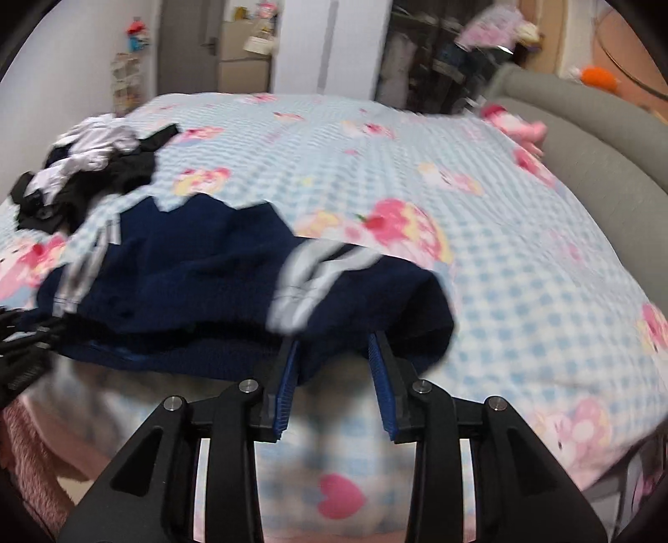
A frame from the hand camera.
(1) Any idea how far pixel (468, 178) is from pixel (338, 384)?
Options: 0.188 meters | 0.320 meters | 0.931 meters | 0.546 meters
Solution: 0.546 meters
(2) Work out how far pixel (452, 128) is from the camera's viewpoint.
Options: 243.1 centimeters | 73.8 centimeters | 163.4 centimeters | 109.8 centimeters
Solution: 73.8 centimeters
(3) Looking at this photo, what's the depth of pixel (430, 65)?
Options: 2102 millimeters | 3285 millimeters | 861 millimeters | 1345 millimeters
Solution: 1345 millimeters
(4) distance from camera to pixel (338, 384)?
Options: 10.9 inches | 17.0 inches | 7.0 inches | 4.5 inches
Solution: 7.0 inches
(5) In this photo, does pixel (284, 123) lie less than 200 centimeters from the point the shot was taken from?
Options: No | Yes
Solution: Yes
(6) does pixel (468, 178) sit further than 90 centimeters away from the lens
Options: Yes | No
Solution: No
